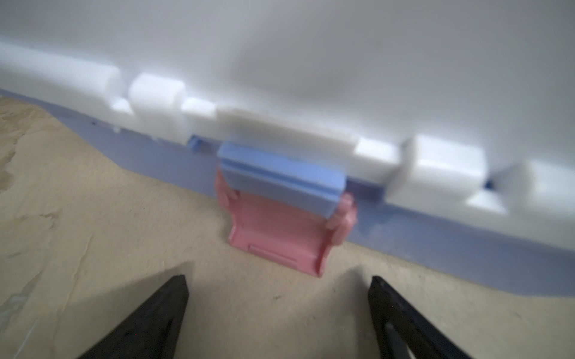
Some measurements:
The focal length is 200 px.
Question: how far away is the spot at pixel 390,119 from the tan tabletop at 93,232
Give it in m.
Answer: Best guess: 0.154 m.

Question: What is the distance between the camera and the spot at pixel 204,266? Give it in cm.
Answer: It's roughly 10.5 cm from the lens.

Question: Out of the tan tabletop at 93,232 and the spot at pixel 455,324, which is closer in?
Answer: The spot at pixel 455,324 sits closer.

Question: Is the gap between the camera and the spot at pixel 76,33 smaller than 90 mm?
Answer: Yep.

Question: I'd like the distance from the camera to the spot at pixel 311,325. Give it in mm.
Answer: 92 mm, roughly.

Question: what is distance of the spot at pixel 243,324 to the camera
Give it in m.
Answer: I'd estimate 0.093 m.

